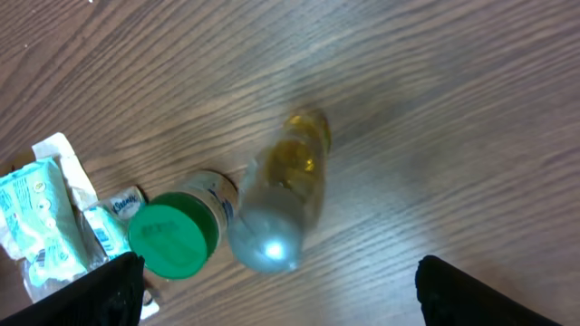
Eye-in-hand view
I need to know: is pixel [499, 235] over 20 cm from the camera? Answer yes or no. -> yes
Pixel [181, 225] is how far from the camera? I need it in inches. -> around 8.6 in
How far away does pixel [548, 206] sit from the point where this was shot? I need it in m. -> around 0.252 m
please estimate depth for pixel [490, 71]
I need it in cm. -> around 22.9 cm
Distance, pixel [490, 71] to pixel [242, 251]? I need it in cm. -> around 23.6 cm
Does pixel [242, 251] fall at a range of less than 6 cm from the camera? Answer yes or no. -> no
